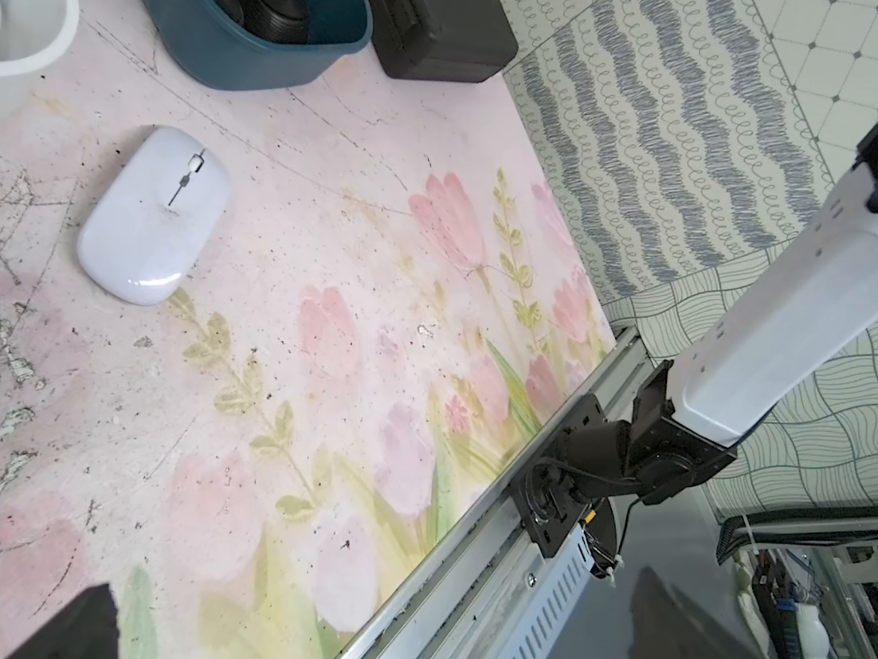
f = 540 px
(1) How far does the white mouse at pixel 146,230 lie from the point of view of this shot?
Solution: The camera is 28.9 cm from the white mouse at pixel 146,230.
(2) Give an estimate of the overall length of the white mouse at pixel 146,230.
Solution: About 10.3 cm.
